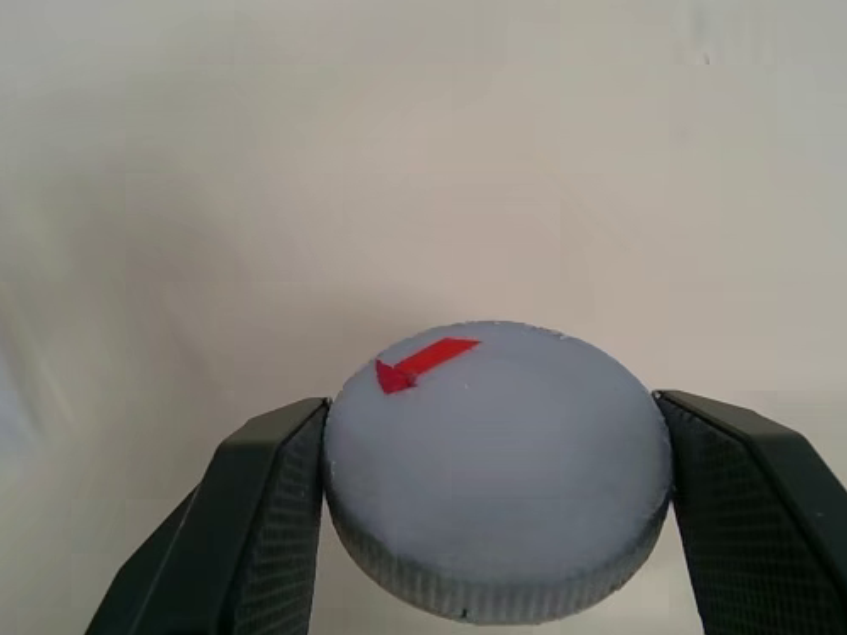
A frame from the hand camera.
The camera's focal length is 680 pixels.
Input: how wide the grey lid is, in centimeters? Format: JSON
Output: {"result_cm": 4.6}
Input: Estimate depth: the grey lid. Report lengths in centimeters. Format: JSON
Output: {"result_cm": 8.7}
